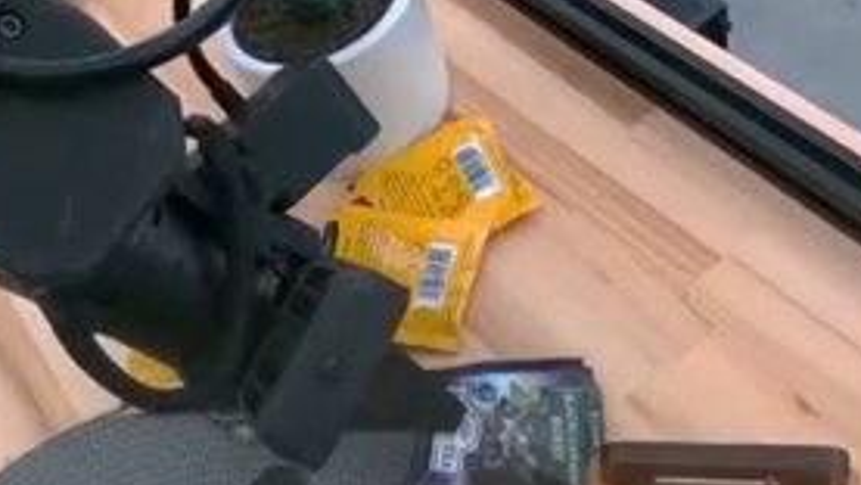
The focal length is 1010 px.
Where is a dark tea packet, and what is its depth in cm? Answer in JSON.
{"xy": [533, 427], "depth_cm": 37.6}
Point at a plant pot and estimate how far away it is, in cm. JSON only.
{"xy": [386, 63], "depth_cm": 43.8}
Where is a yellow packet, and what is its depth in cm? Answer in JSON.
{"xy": [449, 175], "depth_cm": 45.8}
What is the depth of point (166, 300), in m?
0.299
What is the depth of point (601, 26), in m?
0.470
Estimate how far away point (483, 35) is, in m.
0.507
